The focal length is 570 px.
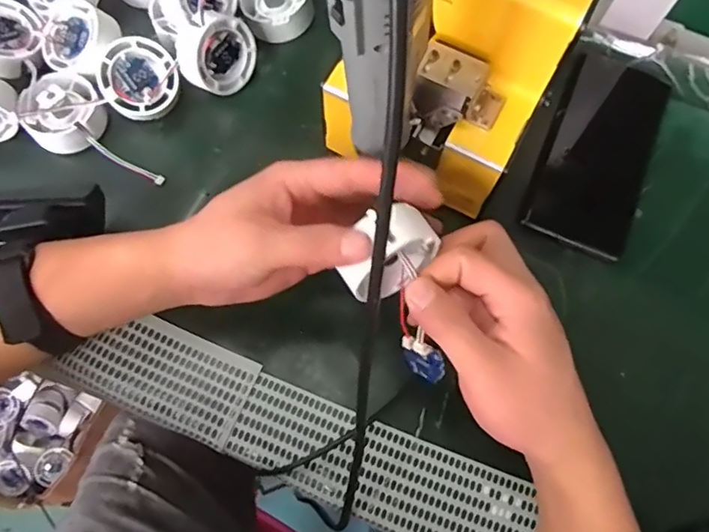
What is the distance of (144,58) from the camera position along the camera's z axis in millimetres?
408

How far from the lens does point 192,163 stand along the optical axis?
1.373 ft

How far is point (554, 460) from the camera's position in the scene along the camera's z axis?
276 mm

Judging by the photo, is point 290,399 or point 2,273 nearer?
point 2,273

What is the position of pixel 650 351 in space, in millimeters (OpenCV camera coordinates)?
(201, 58, 386)

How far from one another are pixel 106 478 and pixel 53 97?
349mm

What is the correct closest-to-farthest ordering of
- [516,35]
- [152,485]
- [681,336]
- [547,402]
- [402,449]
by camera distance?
[547,402] < [516,35] < [402,449] < [681,336] < [152,485]

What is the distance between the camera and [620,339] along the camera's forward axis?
38.7 centimetres

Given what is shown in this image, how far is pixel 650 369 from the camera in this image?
14.96 inches

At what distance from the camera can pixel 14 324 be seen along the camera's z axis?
1.019ft

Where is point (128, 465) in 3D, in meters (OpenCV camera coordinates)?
(-0.215, 0.190, 0.539)

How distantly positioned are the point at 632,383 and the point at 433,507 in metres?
0.155

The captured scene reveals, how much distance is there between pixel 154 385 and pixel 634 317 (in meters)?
0.327

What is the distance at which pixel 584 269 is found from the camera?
403 millimetres

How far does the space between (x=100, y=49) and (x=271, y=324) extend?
9.22 inches

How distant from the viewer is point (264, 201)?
0.298m

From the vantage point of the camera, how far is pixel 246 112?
431mm

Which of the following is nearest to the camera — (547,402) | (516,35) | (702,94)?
(547,402)

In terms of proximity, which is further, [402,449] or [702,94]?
[702,94]

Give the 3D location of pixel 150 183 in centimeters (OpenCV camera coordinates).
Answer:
(-14.8, -5.9, 41.1)

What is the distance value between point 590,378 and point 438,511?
13.1 cm

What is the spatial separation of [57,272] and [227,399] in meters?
0.126

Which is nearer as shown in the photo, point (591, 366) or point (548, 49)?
point (548, 49)
